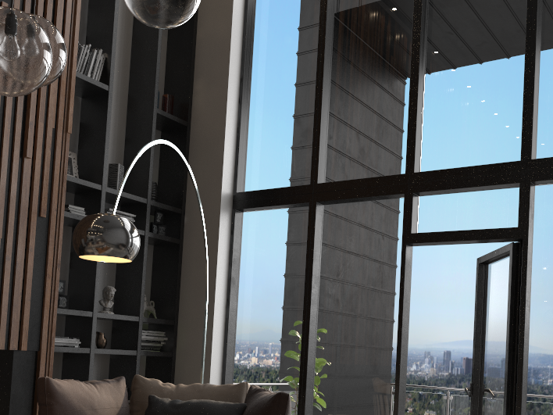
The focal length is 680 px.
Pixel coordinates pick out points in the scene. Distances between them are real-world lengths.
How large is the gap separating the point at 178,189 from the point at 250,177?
26.7 inches

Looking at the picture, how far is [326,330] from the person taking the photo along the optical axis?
18.3 ft

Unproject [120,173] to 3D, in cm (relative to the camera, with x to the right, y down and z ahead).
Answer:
(-133, -28, 592)

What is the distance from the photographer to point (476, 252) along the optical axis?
22768mm

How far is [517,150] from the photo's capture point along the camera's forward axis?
5.02m

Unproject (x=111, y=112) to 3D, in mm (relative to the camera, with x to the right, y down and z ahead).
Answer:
(-1348, -756, 5745)

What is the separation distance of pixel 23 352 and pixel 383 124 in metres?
3.28

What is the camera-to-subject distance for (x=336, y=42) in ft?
20.1

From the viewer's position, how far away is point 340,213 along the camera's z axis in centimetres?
574

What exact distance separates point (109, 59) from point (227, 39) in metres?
1.18

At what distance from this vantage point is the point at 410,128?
5424mm

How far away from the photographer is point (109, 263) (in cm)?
600

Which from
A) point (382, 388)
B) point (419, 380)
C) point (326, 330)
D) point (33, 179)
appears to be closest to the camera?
point (33, 179)

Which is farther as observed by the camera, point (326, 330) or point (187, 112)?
point (187, 112)

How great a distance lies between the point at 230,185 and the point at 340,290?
146cm

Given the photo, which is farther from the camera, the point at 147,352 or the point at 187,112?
the point at 187,112

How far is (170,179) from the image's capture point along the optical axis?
21.4 feet

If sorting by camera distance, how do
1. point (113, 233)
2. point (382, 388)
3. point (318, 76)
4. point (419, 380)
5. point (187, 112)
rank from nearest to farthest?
point (113, 233) → point (382, 388) → point (318, 76) → point (187, 112) → point (419, 380)

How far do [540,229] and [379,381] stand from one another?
163 cm

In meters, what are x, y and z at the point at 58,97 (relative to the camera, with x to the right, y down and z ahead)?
(-1.58, -0.79, 5.14)

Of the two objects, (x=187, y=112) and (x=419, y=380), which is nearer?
(x=187, y=112)

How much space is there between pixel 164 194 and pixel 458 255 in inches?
712

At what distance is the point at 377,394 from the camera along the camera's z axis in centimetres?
520
